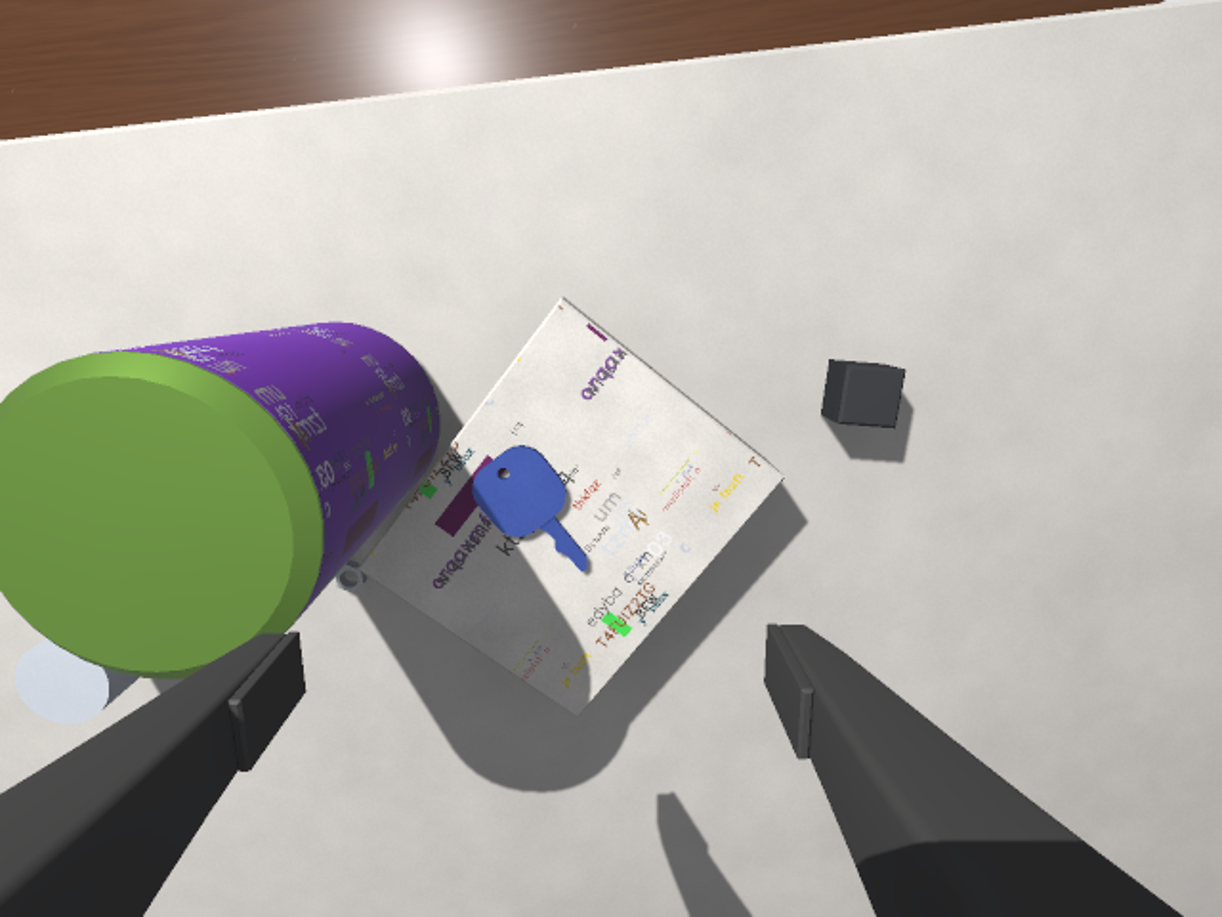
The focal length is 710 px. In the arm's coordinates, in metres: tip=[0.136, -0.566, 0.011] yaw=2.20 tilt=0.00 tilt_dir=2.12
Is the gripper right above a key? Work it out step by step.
Key: at (526, 499)
Going straight down, the gripper lands at: (559, 486)
Gap right in the image ~ -0.012 m
Gap up in the image ~ -0.004 m
Image right, in the arm's axes = (cos(yaw), sin(yaw)) = (cos(2.20), sin(2.20)) = (-0.589, 0.808)
Image up, in the arm's axes = (-sin(yaw), cos(yaw)) = (-0.808, -0.589)
Move = gap right * image right + gap up * image up = -0.012 * (-0.589, 0.808) + (-0.004) * (-0.808, -0.589) = (0.010, -0.007) m
Target = tip + move = (0.136, -0.566) + (0.010, -0.007) = (0.146, -0.573) m
Distance to move = sqrt(0.010**2 + (-0.007)**2) = 0.012 m
Lined up (within 0.02 m)? 0.012 < 0.02, so yes
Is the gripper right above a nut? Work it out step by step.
Nut: at (346, 583)
Going straight down, the gripper lands at: (559, 486)
Gap right in the image ~ -0.080 m
Gap up in the image ~ -0.044 m
Image right, in the arm's axes = (cos(yaw), sin(yaw)) = (cos(2.20), sin(2.20)) = (-0.589, 0.808)
Image up, in the arm's axes = (-sin(yaw), cos(yaw)) = (-0.808, -0.589)
Move = gap right * image right + gap up * image up = -0.080 * (-0.589, 0.808) + (-0.044) * (-0.808, -0.589) = (0.083, -0.039) m
Target = tip + move = (0.136, -0.566) + (0.083, -0.039) = (0.219, -0.605) m
Distance to move = sqrt(0.083**2 + (-0.039)**2) = 0.092 m
Lined up (within 0.02 m)? 0.092 >= 0.02, so no
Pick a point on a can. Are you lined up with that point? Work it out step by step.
Can: at (203, 486)
Going straight down, the gripper lands at: (559, 486)
Gap right in the image ~ -0.062 m
Gap up in the image ~ 0.027 m
Image right, in the arm's axes = (cos(yaw), sin(yaw)) = (cos(2.20), sin(2.20)) = (-0.589, 0.808)
Image up, in the arm's axes = (-sin(yaw), cos(yaw)) = (-0.808, -0.589)
Move = gap right * image right + gap up * image up = -0.062 * (-0.589, 0.808) + 0.027 * (-0.808, -0.589) = (0.015, -0.066) m
Target = tip + move = (0.136, -0.566) + (0.015, -0.066) = (0.151, -0.632) m
Distance to move = sqrt(0.015**2 + (-0.066)**2) = 0.068 m
Lined up (within 0.02 m)? 0.068 >= 0.02, so no
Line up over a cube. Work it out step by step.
Cube: at (862, 394)
Going straight down, the gripper lands at: (559, 486)
Gap right in the image ~ 0.099 m
Gap up in the image ~ 0.028 m
Image right, in the arm's axes = (cos(yaw), sin(yaw)) = (cos(2.20), sin(2.20)) = (-0.589, 0.808)
Image up, in the arm's axes = (-sin(yaw), cos(yaw)) = (-0.808, -0.589)
Move = gap right * image right + gap up * image up = 0.099 * (-0.589, 0.808) + 0.028 * (-0.808, -0.589) = (-0.081, 0.064) m
Target = tip + move = (0.136, -0.566) + (-0.081, 0.064) = (0.055, -0.502) m
Distance to move = sqrt((-0.081)**2 + 0.064**2) = 0.103 m
Lined up before moving (within 0.02 m)? 0.103 >= 0.02, so no
